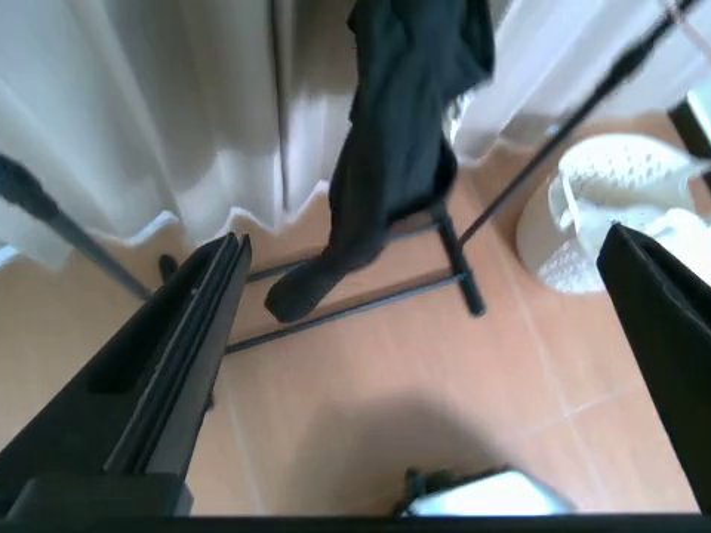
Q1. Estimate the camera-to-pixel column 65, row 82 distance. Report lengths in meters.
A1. 0.75 meters.

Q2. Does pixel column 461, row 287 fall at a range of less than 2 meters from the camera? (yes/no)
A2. Yes.

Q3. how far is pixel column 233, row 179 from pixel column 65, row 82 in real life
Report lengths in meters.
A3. 0.49 meters.

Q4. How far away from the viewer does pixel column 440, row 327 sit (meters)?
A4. 1.34 meters.

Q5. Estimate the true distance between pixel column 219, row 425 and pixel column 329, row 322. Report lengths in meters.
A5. 0.37 meters.

